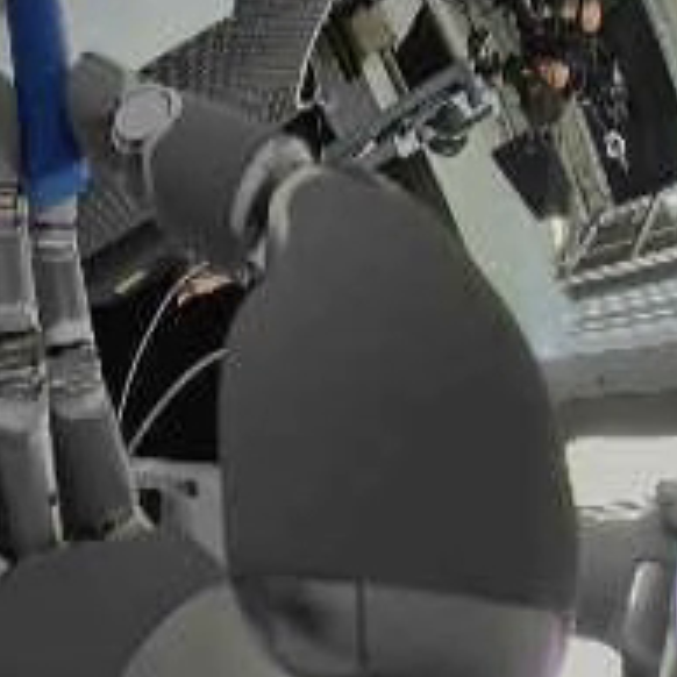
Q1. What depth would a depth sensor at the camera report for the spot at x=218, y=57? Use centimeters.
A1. approximately 25.3 centimetres

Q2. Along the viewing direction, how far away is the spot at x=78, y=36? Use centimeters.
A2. approximately 13.2 centimetres

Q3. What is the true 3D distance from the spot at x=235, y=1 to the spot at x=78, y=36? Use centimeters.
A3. approximately 9.5 centimetres

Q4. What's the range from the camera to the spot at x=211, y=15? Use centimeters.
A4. approximately 19.6 centimetres

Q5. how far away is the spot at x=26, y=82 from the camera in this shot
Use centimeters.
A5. approximately 8.8 centimetres

